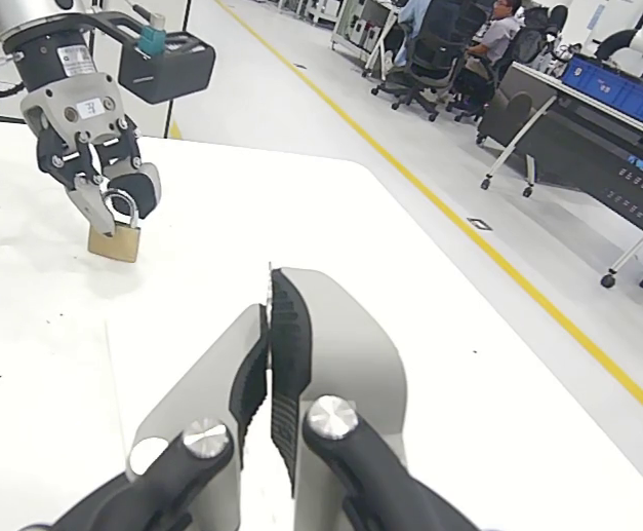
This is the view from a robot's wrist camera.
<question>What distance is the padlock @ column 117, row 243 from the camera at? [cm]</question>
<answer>42.3 centimetres</answer>
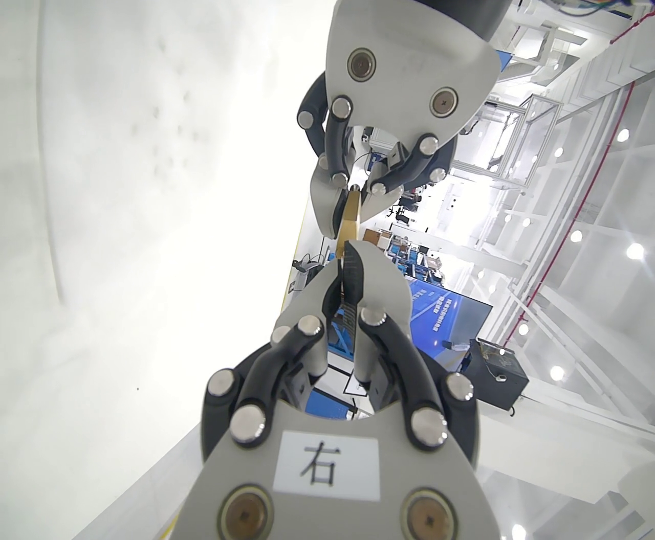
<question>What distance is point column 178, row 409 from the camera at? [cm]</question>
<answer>35.6 centimetres</answer>
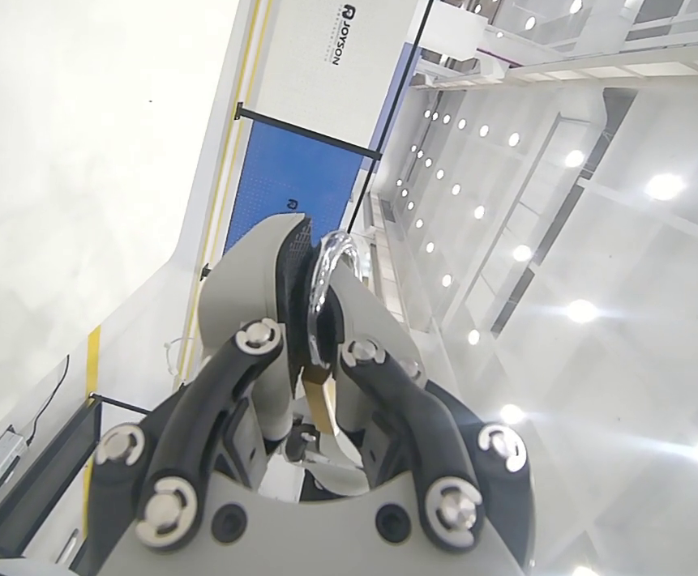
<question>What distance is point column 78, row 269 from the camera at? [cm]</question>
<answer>33.3 centimetres</answer>
